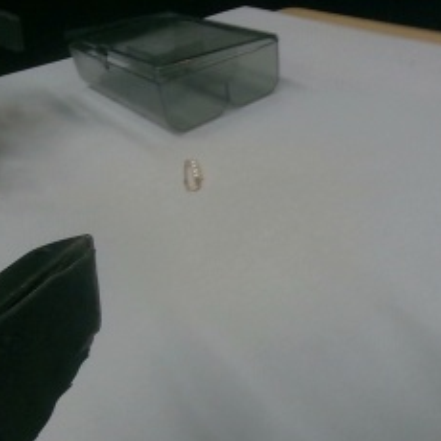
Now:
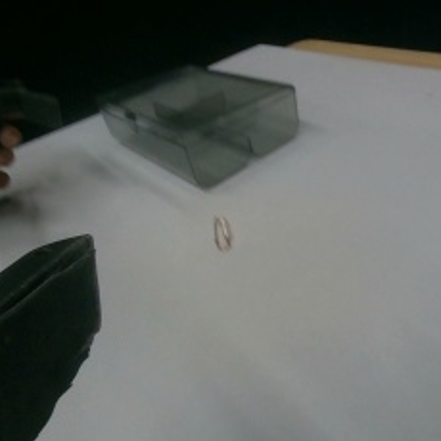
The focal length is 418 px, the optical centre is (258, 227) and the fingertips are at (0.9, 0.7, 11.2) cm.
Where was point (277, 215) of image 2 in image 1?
[251, 162]
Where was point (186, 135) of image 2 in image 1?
[161, 74]
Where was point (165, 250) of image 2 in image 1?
[131, 188]
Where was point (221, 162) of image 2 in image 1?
[196, 108]
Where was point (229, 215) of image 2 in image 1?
[200, 159]
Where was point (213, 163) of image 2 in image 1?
[187, 109]
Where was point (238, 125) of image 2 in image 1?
[217, 72]
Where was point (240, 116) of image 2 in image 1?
[219, 61]
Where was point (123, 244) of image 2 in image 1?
[85, 181]
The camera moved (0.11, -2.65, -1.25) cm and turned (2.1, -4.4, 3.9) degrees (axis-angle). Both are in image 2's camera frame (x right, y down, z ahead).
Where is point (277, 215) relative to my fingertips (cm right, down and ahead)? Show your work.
In image 1: (251, 162)
Lens distortion: small
With the camera's turn undone = (251, 162) rotated by (-2.1, 4.4, -3.9) degrees = (279, 177)
Disparity in y = 177 - 215 = -38 px
Pixels from centre = 177 - 227 = -50 px
Depth = (focal length · move down - pixels from centre · move ahead) / disparity = (418 · (-2.65) - (-50) · (-1.25)) / (-38) = (-1107.7 - 62.5) / (-38) = -1170.2 / (-38) = 30.8 cm
Right of the camera = (x - centre x) · depth / focal length = (277 - 258) · 30.8 / 418 = 1.4 cm
Down from the camera = (y - centre y) · depth / focal length = (215 - 227) · 30.8 / 418 = -0.9 cm
Offset = (right, down, depth) - fingertips = (1.4, -0.9, 30.8) - (0.9, 0.7, 11.2) = (0.5, -1.6, 19.6) cm
Would closing now pinch that exact spot? no
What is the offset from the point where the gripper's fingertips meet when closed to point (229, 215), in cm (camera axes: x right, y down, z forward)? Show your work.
In image 1: (200, 159)
Lens distortion: small
With the camera's turn undone = (200, 159) rotated by (-2.1, 4.4, -3.9) degrees = (229, 178)
Disparity in y = 178 - 215 = -37 px
Pixels from centre = 178 - 227 = -49 px
Depth = (focal length · move down - pixels from centre · move ahead) / disparity = (418 · (-2.65) - (-49) · (-1.25)) / (-37) = (-1107.7 - 61.25) / (-37) = -1168.95 / (-37) = 31.6 cm
Right of the camera = (x - centre x) · depth / focal length = (229 - 258) · 31.6 / 418 = -2.2 cm
Down from the camera = (y - centre y) · depth / focal length = (215 - 227) · 31.6 / 418 = -0.9 cm
Offset = (right, down, depth) - fingertips = (-2.2, -0.9, 31.6) - (0.9, 0.7, 11.2) = (-3.1, -1.6, 20.4) cm
Would closing now pinch that exact spot? no
